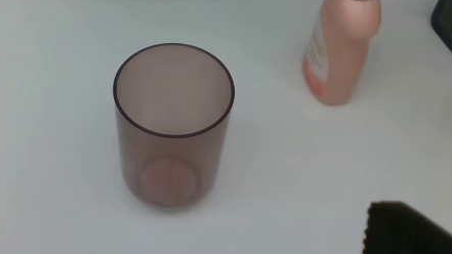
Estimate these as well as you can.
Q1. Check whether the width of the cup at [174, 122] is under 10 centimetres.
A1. Yes

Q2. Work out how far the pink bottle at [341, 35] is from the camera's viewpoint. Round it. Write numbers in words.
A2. Forty-two centimetres

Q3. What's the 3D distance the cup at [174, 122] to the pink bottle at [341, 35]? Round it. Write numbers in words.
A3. Thirteen centimetres

